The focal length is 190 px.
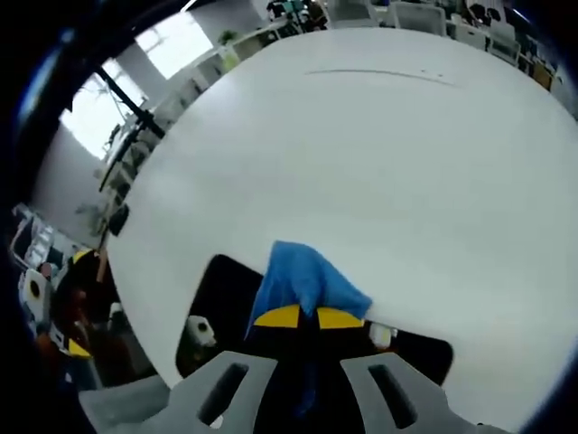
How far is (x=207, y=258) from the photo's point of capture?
0.19m

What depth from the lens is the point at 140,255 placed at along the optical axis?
24.4cm

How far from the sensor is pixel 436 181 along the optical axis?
13.8 cm

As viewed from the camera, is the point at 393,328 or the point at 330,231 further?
the point at 330,231

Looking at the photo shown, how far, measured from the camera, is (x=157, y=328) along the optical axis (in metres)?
0.17

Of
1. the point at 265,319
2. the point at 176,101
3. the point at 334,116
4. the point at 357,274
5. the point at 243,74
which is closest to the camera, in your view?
the point at 265,319

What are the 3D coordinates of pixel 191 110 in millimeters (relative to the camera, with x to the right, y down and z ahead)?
(-352, -362, 479)

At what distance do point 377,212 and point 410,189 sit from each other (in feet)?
0.13

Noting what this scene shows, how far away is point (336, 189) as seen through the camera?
6.67 inches

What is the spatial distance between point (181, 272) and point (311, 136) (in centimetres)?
22.4

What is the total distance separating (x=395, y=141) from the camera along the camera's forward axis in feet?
0.56

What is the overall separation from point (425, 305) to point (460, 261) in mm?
45

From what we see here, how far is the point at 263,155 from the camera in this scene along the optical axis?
0.22 m

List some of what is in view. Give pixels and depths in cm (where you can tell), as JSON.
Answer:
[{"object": "table", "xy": [379, 172], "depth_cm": 16.2}, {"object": "mirror", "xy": [221, 298]}]

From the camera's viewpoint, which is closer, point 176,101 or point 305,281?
point 305,281

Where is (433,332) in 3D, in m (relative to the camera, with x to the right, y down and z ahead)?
(0.096, 0.080, 0.093)

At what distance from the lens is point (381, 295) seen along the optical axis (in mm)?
120

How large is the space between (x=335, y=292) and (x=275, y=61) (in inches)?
24.58
